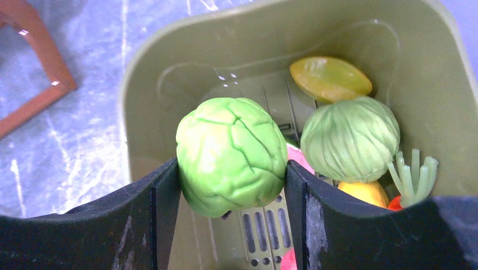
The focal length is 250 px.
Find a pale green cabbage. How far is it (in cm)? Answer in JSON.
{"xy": [349, 138], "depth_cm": 22.5}
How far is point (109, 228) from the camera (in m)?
0.065
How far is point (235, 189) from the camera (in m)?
0.115
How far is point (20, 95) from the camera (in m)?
0.412
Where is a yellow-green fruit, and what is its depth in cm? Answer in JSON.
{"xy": [330, 77], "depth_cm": 28.2}
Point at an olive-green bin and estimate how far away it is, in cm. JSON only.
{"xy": [146, 112], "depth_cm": 23.6}
